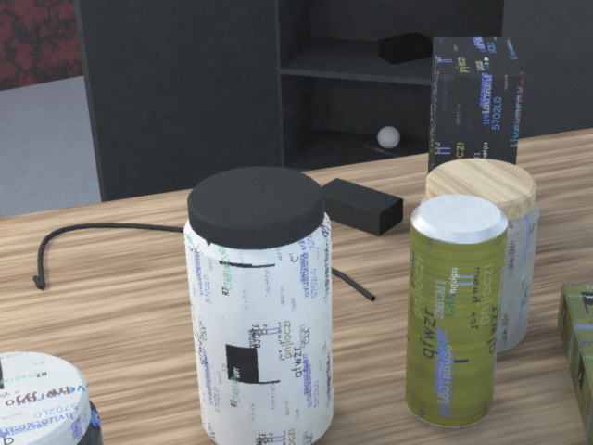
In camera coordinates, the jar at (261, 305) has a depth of 0.494 m.
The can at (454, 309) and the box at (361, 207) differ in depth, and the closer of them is the can.
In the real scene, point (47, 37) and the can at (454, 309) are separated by 2.810 m, point to point.
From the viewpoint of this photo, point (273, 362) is 0.512 m away.
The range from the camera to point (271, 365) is 0.513 m.
